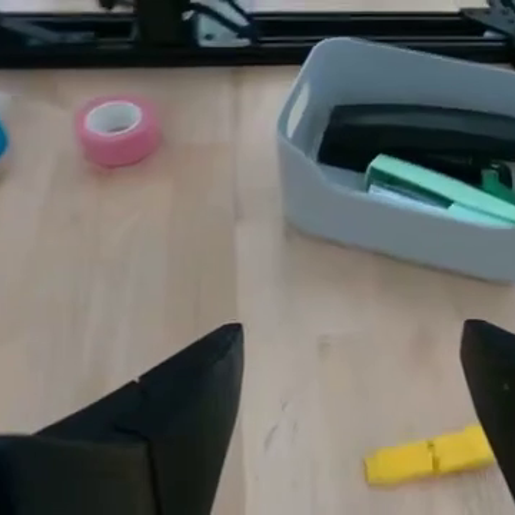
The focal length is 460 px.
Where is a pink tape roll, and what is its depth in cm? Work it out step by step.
Position in the image: (119, 130)
Edge pixels: (76, 131), (159, 131)
Size in pixels = 159 − 76 = 83 px
Real size ≈ 6.1 cm
Distance = focal length × real size / size in pixels = 460 × 6.1 / 83 = 33.8 cm
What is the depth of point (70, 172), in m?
0.362
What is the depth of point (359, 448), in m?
0.251
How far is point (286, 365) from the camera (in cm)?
27.6
